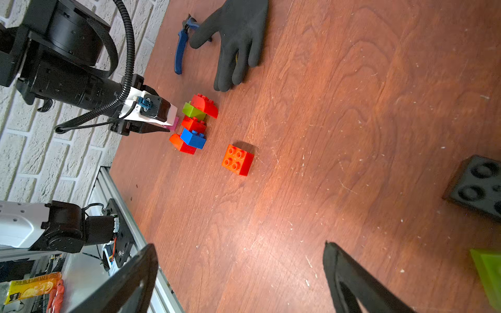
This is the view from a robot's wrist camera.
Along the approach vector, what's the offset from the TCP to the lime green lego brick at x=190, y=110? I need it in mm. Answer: 253 mm
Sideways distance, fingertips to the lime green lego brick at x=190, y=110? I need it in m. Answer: Left: 0.095 m
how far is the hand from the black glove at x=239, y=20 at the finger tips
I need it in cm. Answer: 32.8 cm
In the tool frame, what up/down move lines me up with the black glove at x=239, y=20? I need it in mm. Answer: Up: 143 mm
